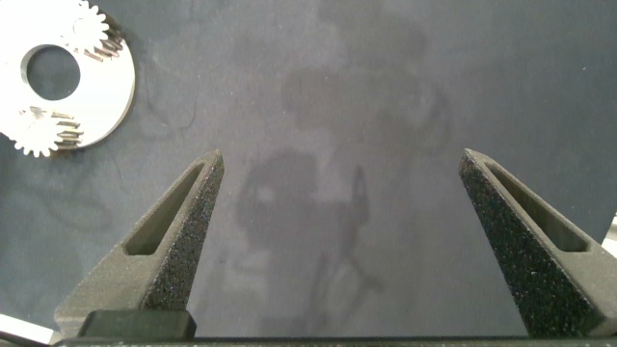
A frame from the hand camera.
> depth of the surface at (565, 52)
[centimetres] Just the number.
32.0
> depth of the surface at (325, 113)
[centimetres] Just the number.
30.6
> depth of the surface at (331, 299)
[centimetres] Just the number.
32.2
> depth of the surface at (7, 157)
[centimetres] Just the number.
28.7
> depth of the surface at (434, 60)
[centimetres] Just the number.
31.0
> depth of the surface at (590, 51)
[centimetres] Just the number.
32.2
